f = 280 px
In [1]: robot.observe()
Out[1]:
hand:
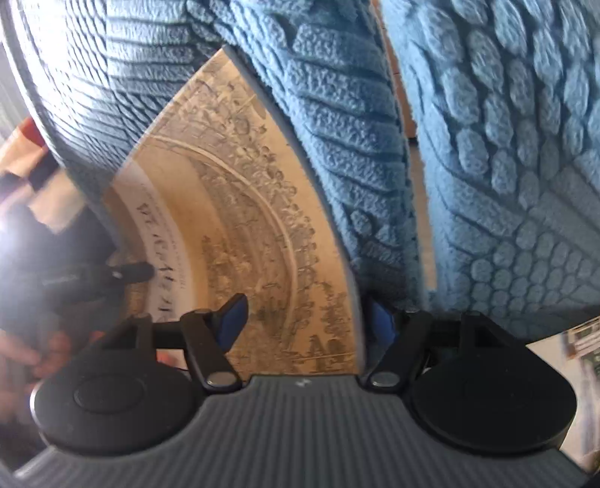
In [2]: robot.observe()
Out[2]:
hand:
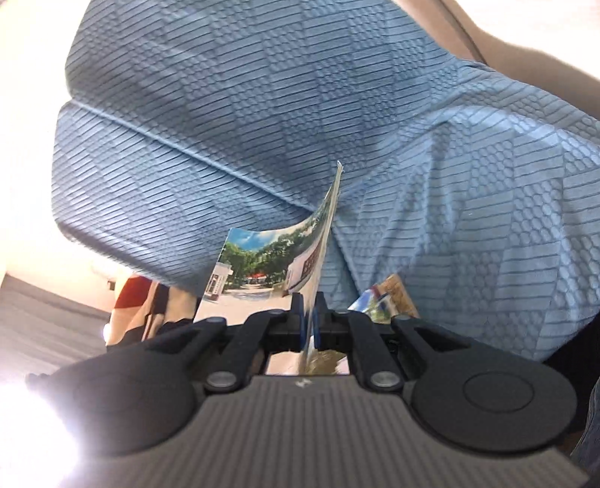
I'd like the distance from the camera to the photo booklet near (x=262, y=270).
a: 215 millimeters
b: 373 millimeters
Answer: a
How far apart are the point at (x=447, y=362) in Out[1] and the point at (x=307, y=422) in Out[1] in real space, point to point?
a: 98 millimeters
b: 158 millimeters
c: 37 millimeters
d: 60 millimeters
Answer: c
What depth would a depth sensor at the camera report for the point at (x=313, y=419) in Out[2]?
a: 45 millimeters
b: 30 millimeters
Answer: a
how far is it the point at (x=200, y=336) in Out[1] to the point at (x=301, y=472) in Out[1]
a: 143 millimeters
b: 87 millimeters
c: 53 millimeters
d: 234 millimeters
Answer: c
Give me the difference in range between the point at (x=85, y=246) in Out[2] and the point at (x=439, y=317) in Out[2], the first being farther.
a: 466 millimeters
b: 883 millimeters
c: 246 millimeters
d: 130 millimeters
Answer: c
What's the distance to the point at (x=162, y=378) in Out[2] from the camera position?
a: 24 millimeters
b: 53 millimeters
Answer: b
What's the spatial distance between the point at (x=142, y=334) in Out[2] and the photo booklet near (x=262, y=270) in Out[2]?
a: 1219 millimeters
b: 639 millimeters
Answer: b
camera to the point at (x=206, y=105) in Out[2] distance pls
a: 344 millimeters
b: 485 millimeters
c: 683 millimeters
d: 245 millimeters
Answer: a
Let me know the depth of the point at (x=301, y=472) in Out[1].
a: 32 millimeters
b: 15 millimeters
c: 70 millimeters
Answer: a
